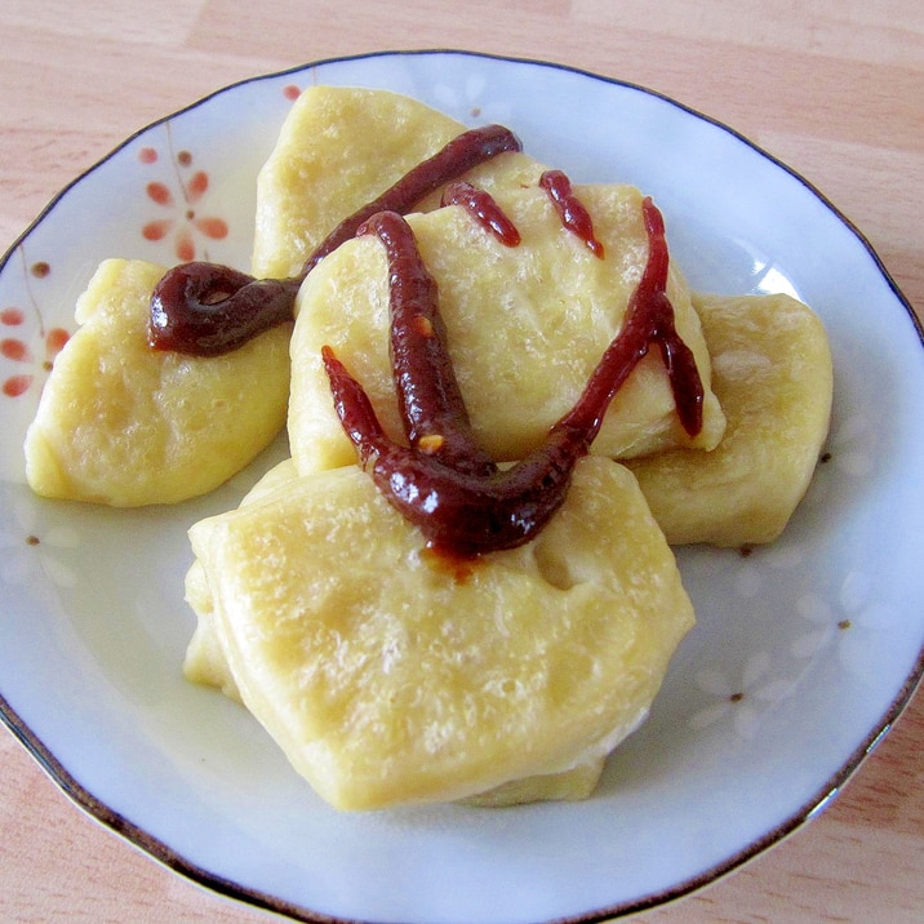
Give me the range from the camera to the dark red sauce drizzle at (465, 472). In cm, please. Estimated at 19.7 centimetres.
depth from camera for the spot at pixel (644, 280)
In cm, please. It's about 21.9 centimetres away.
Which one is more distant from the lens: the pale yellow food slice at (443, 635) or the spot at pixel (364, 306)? That would be the spot at pixel (364, 306).
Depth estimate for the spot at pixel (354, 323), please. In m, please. The depth is 0.217 metres.
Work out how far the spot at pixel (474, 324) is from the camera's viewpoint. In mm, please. 217 millimetres, roughly.
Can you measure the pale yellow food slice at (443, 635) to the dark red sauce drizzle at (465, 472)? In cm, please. ~2.3 centimetres
